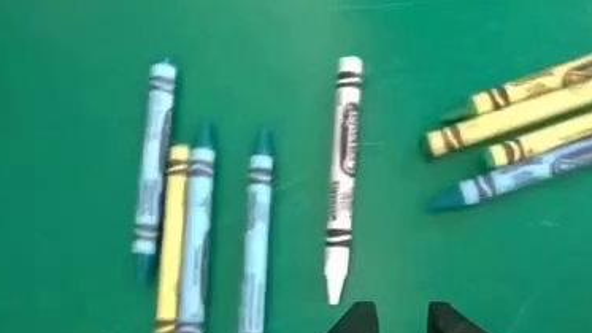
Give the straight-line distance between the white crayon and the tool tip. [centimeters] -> 8.9 centimeters
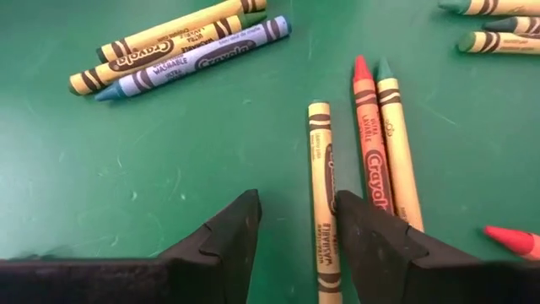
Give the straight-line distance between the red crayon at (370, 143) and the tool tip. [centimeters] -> 3.7 centimeters
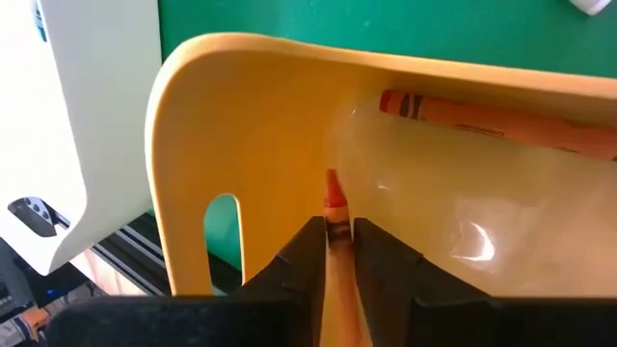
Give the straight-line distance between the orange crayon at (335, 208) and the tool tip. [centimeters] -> 1.5 centimeters
